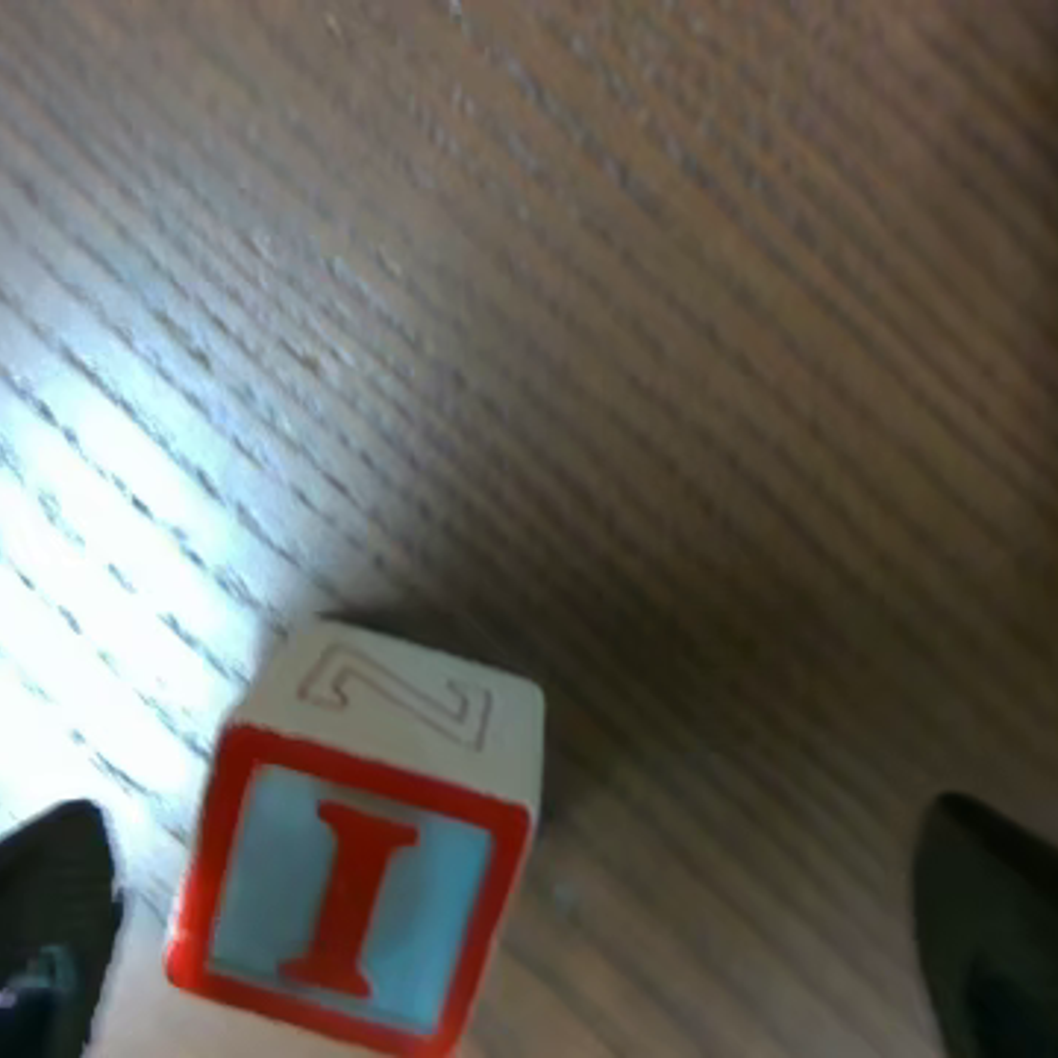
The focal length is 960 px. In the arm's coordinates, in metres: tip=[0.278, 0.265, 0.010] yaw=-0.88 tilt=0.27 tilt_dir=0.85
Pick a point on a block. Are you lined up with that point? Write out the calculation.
Block: pixel (374, 777)
Spot straight below the gripper: (497, 874)
Gap right in the image: about -0.010 m
Gap up in the image: about 0.013 m
Image right, in the arm's axes = (cos(yaw), sin(yaw)) = (cos(-0.88), sin(-0.88)) = (0.637, -0.771)
Image up, in the arm's axes = (-sin(yaw), cos(yaw)) = (0.771, 0.637)
Move = gap right * image right + gap up * image up = -0.010 * (0.637, -0.771) + 0.013 * (0.771, 0.637) = (0.004, 0.016) m
Target = tip + move = (0.278, 0.265) + (0.004, 0.016) = (0.282, 0.281) m
Distance to move = sqrt(0.004^2 + 0.016^2) = 0.016 m
Lined up (within 0.02 m)? 0.016 < 0.02, so yes
